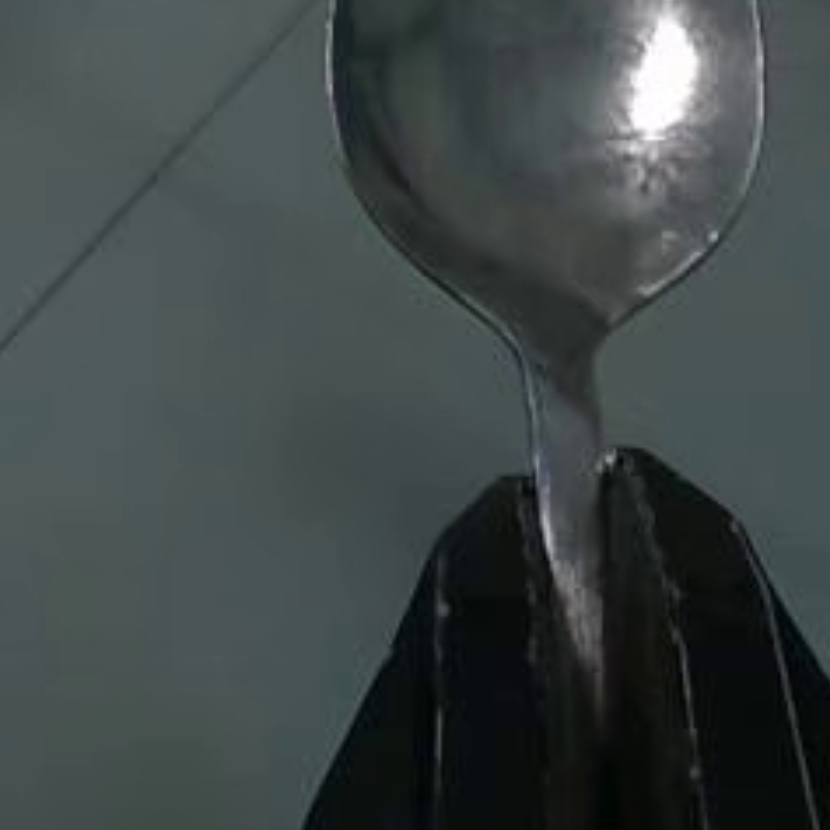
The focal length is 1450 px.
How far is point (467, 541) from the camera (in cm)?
9.5
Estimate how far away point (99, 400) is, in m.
0.86
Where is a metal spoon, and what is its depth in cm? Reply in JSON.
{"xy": [548, 22], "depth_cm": 12.2}
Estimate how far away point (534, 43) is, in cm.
12.2
